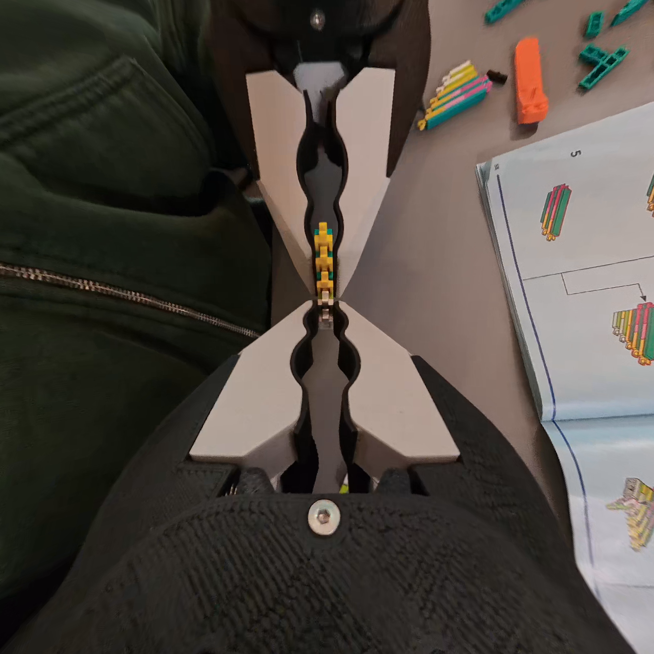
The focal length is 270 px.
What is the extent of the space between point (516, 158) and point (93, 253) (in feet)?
0.915

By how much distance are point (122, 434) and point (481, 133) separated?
12.96 inches

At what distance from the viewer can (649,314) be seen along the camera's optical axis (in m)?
0.169

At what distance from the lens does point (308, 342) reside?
10.5cm

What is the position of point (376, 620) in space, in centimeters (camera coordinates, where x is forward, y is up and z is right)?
(3.9, -4.2, 0.7)

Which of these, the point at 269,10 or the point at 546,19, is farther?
the point at 546,19

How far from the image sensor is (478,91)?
212 millimetres

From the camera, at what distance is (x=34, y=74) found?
129 mm

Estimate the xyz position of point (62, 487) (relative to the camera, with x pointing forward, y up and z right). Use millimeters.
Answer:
(137, -80, -132)

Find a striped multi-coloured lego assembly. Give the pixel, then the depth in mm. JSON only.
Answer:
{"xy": [456, 95], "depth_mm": 219}

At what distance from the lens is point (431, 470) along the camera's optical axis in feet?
0.201

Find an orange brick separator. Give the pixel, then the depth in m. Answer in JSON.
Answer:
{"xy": [529, 81], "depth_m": 0.208}

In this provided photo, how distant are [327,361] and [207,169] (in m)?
0.176

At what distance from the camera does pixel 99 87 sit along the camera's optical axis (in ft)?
0.467

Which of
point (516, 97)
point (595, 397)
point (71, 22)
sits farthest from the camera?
point (516, 97)

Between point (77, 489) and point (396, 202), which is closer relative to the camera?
point (77, 489)

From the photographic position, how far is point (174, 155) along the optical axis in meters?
0.177

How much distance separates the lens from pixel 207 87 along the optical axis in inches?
7.78

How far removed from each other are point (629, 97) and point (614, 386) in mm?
204
